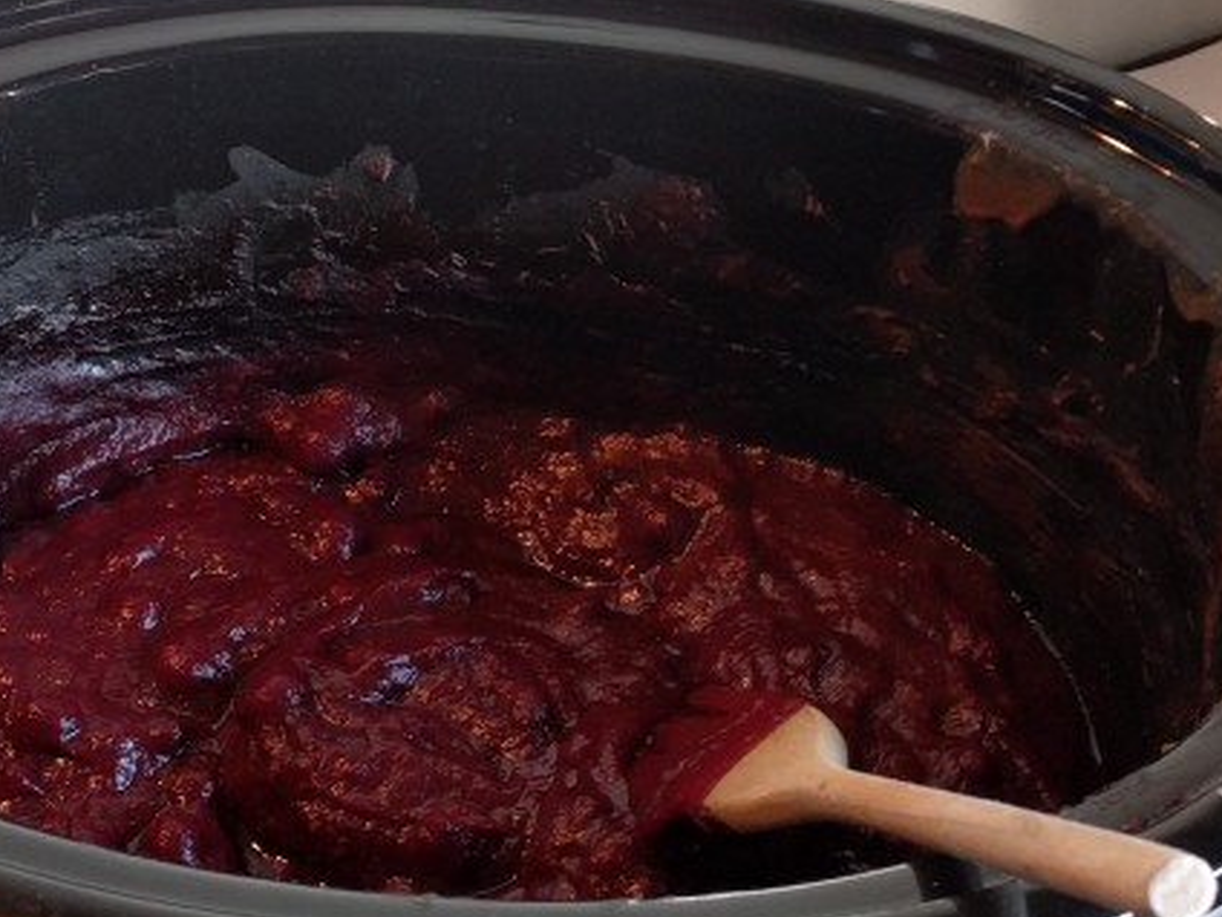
Prompt: Depth-wise, which is further back, the cooked apple butter mixture or the wooden spoon? Format: JSON
Response: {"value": "cooked apple butter mixture"}

